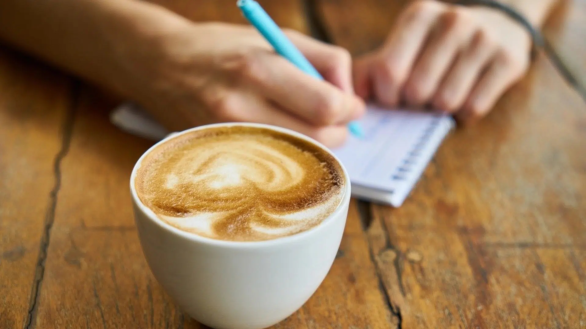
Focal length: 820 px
**The white ceramic cup less wide than 20 cm? True or false?**
True.

**Compute the real length of the spiral notebook. Answer in cm.**
About 19.9 cm.

